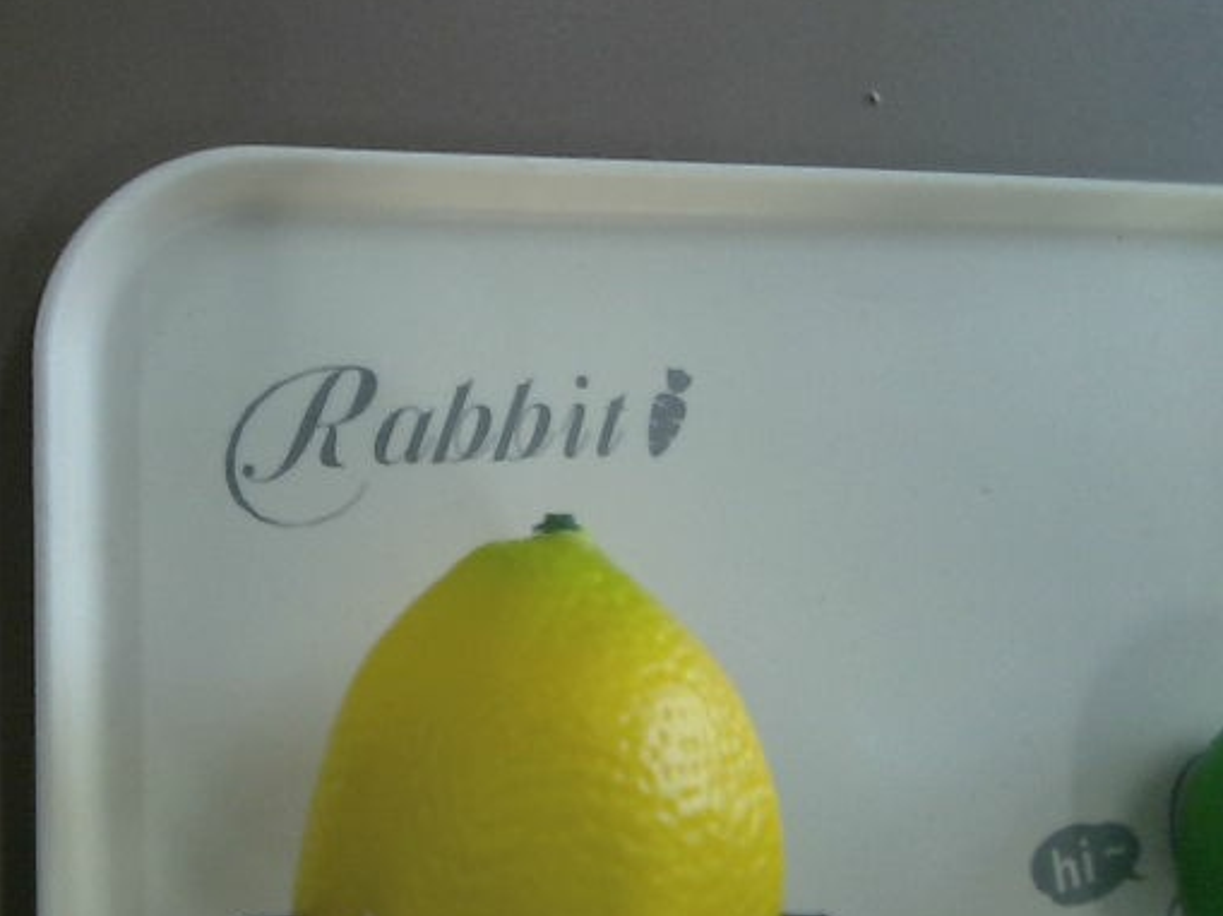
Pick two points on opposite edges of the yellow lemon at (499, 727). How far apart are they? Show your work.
Physical span: about 5.1 cm
Opposite edges: (335, 727), (753, 727)
Apparent span = 753 - 335 = 418 px
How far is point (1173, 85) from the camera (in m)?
0.257
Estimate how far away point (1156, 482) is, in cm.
24.5
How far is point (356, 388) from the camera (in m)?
0.198
